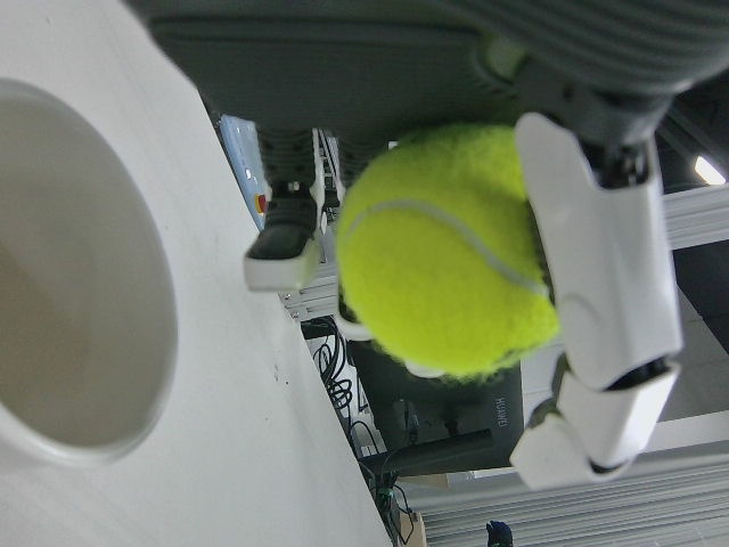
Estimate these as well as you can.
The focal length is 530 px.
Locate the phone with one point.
Phone not visible.
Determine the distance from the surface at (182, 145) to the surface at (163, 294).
0.271 metres.
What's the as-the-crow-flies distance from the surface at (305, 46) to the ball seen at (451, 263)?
0.045 metres.
